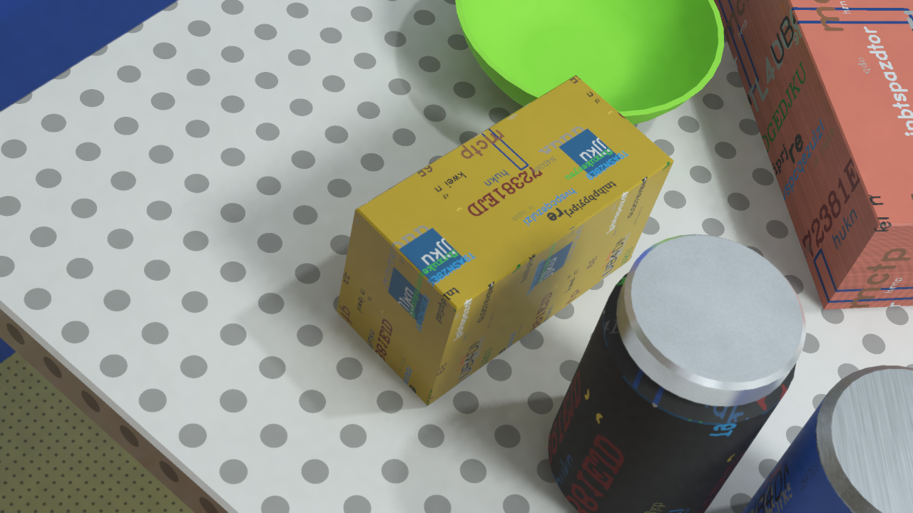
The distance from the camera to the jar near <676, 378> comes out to 51.2 cm.
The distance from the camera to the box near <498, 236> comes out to 58.9 cm.
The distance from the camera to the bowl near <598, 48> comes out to 76.4 cm.
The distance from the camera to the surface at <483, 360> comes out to 63.5 cm.
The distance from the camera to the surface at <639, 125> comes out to 74.2 cm.
